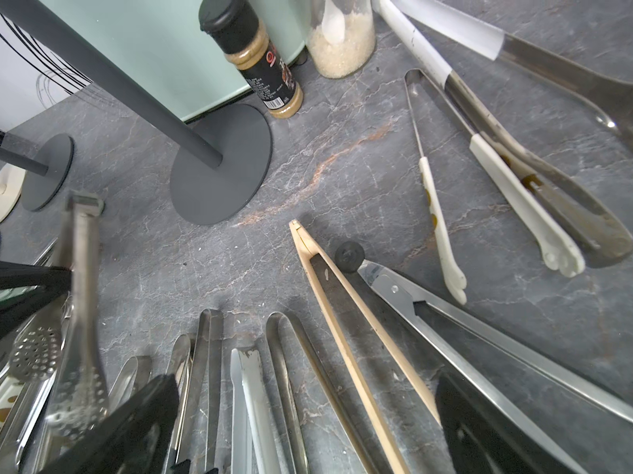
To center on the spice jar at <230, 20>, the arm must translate left.
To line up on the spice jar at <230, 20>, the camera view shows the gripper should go up.
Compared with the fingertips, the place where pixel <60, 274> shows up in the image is higher.
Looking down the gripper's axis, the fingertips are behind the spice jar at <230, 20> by 16.9 centimetres.
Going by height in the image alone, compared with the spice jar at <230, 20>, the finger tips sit lower.
